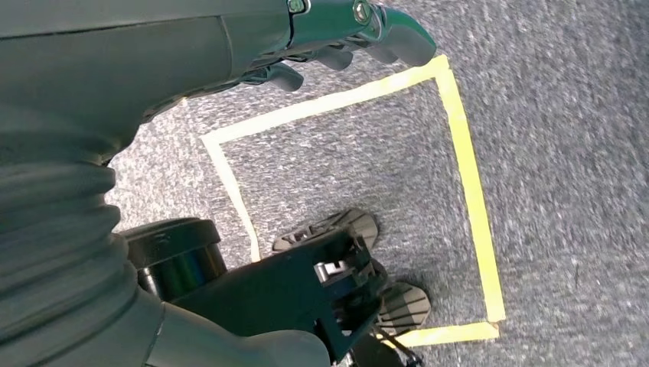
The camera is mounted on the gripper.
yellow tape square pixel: (467,183)
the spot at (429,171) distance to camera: 0.508 meters
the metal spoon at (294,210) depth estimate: not found
